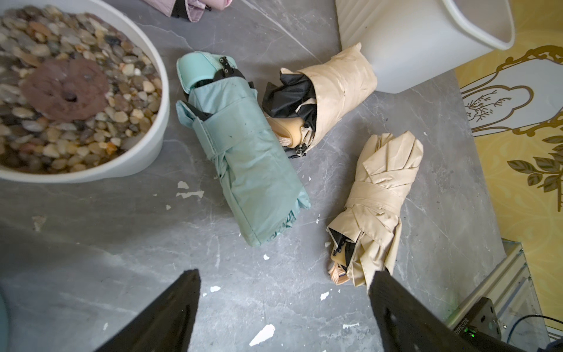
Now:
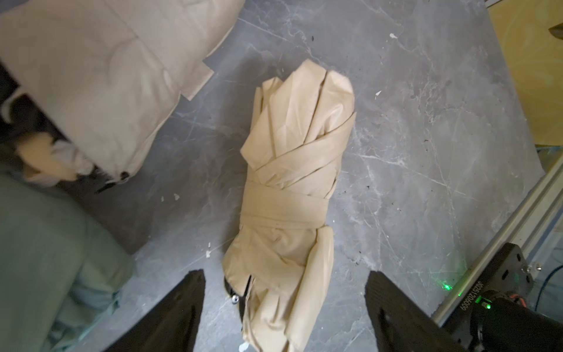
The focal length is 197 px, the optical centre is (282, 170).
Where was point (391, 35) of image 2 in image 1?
[424, 133]
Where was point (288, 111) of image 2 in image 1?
[398, 150]
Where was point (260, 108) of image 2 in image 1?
[376, 145]
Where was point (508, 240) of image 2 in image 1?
[484, 295]
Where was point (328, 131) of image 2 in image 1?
[413, 167]
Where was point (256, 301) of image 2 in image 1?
[361, 249]
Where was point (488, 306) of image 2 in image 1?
[473, 335]
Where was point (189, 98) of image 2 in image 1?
hidden
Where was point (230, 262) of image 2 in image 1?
[344, 223]
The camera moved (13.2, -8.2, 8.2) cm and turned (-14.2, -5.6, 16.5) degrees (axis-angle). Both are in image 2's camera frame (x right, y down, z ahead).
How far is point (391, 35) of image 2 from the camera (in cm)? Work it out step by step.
Match in image 1: (424, 133)
Lens distortion: small, but non-square pixels can throw off triangulation
Estimated depth ≈ 22.3 cm
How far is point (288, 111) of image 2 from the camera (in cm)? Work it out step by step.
Match in image 1: (398, 150)
Lens distortion: small
Corrected for the turn = (398, 150) rotated by (14.2, 5.6, -16.5) degrees = (417, 54)
Parallax in x = 417 − 288 = 129 px
Pixels from centre = 417 − 282 = 135 px
Depth = (focal length × move right − pixels from centre × move ahead) / parallax = (197 × 13.2 − 135 × 8.2) / 129 = (2600.4 − 1107) / 129 = 1493.4 / 129 = 11.6 cm
